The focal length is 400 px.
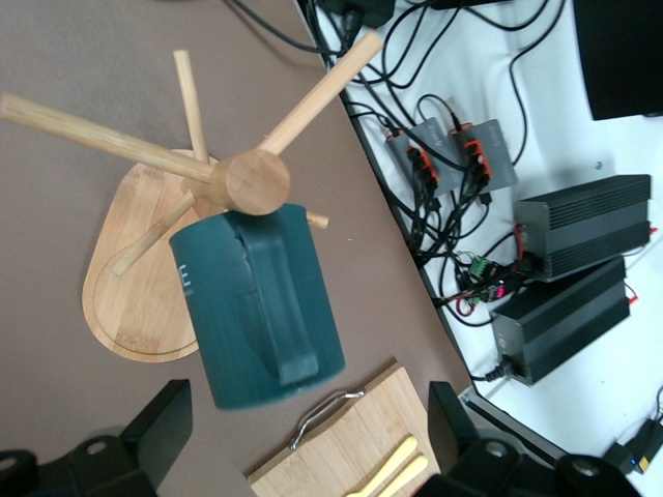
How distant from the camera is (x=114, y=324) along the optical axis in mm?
391

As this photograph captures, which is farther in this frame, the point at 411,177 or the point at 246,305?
the point at 411,177

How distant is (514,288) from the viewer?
59.5 centimetres

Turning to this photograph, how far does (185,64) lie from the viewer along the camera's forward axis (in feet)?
0.830

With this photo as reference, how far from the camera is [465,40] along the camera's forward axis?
0.532 metres

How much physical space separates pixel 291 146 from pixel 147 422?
0.368m

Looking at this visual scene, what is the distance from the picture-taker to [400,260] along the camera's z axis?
528 millimetres

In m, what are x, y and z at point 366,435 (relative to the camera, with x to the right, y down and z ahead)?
(0.042, 0.241, 0.528)

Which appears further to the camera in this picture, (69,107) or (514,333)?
(514,333)

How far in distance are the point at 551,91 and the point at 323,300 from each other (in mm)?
590

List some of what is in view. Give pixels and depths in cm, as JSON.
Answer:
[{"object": "cup", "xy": [259, 300], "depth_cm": 18.2}]

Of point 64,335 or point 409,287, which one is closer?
point 64,335

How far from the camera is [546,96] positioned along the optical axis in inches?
23.77

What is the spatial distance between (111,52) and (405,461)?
597 millimetres

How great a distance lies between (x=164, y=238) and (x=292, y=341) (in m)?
0.268

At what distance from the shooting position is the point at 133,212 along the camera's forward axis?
0.384 metres

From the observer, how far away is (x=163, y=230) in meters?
0.284

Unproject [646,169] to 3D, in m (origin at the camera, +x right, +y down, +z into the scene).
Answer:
(0.572, -0.154, 0.730)
